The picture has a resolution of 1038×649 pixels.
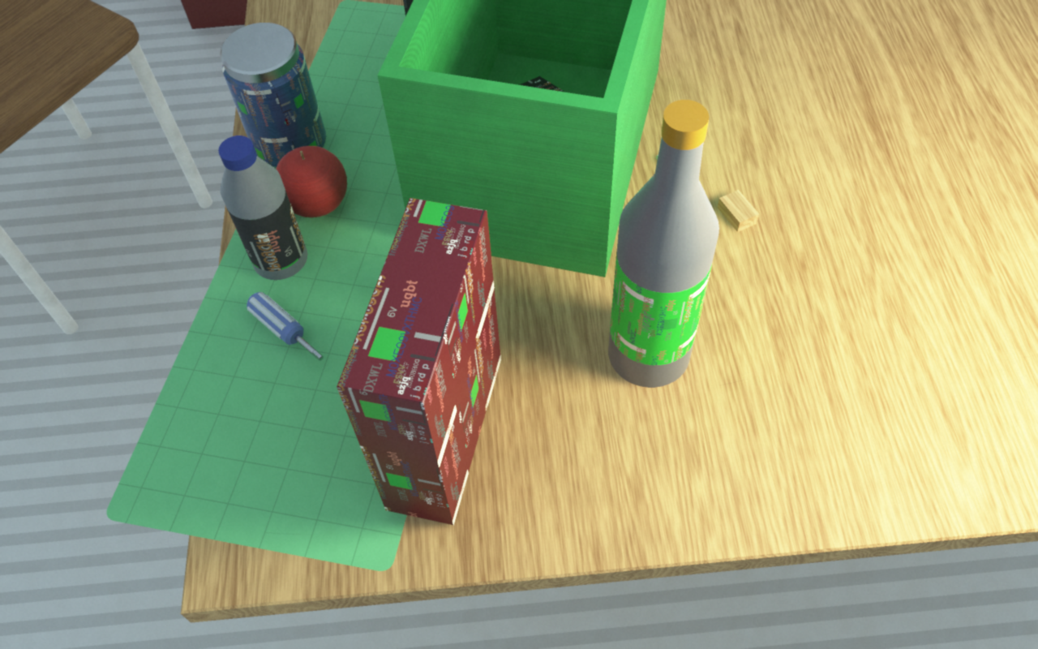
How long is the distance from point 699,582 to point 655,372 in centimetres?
82.6

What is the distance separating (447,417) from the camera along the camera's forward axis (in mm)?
692

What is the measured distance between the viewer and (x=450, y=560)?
777 mm

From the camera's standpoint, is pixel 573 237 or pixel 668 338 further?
pixel 573 237

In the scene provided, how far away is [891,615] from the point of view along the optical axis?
1509 millimetres

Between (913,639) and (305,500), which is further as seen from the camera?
(913,639)

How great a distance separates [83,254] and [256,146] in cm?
115.5

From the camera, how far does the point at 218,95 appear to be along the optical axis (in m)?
2.21

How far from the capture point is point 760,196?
0.98m

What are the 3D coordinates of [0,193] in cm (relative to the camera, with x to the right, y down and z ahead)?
(-113.4, -28.6, 206.6)

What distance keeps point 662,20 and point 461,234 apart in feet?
1.47

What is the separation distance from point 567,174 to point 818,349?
0.941ft

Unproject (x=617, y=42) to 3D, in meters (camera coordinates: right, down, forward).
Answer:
(0.109, -0.312, 1.047)

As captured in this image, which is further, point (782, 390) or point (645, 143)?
point (645, 143)

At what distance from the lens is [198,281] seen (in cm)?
191.7

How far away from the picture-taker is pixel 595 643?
1.50m

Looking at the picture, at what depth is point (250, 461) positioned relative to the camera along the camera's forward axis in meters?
0.83
